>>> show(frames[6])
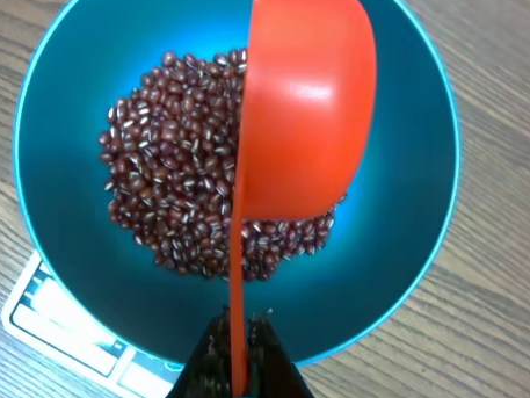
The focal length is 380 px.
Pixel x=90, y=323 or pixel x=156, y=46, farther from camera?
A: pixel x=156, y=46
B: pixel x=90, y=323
B
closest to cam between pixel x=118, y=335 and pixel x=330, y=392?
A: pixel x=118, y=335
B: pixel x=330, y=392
A
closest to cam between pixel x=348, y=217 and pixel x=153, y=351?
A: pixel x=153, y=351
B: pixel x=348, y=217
A
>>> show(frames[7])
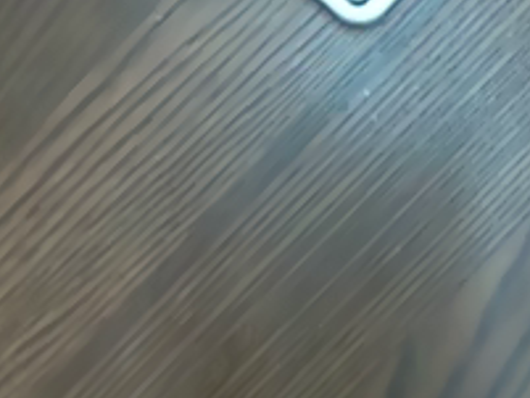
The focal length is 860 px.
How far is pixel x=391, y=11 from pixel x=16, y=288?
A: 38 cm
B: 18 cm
B
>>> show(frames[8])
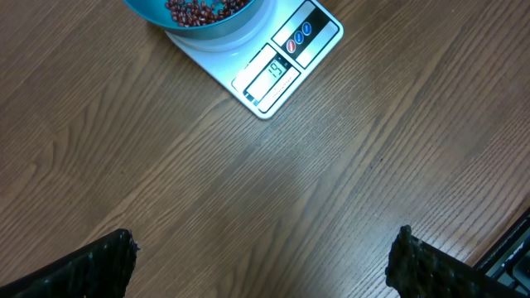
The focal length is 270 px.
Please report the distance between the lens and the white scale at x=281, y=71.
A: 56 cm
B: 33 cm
B
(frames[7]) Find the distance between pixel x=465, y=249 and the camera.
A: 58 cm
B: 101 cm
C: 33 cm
C
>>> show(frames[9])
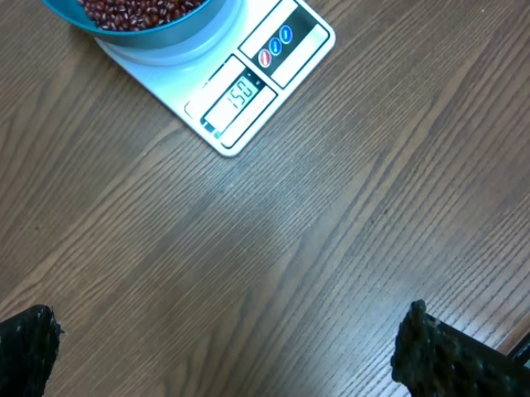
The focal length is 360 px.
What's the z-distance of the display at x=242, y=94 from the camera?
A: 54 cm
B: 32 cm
B
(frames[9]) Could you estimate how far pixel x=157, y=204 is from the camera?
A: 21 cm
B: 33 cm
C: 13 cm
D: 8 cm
B
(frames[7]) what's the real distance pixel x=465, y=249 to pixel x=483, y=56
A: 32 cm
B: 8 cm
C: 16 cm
B
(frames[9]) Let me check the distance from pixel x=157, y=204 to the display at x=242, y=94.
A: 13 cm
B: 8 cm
A
